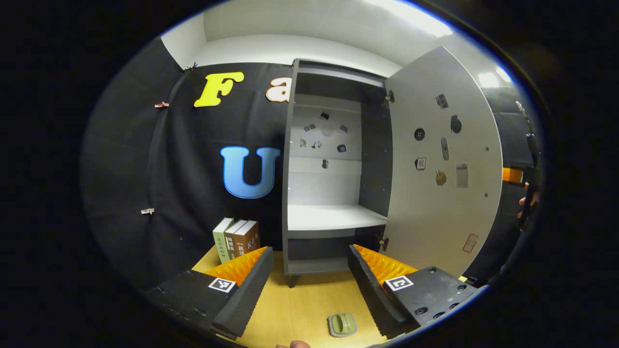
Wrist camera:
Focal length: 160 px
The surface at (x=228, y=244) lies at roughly 17 inches from the camera.
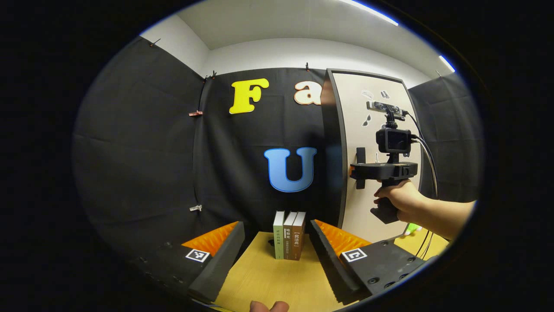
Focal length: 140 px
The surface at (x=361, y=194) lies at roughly 15 inches from the camera.
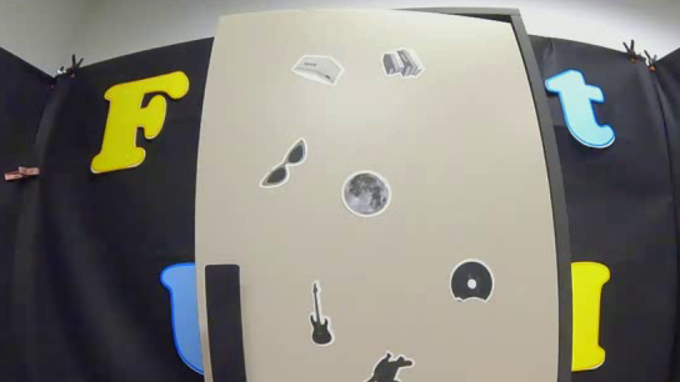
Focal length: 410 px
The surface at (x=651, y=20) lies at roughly 48 inches from the camera.
